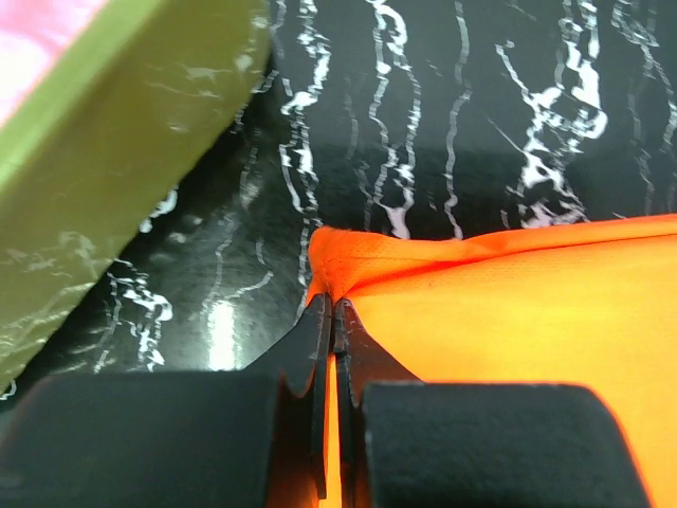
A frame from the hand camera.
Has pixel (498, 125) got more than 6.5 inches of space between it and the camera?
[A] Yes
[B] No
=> [A]
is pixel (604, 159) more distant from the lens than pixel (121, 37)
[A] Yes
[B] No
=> [A]
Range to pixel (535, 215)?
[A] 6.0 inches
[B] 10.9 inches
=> [B]
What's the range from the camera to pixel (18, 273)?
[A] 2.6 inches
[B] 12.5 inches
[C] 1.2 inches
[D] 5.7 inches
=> [D]
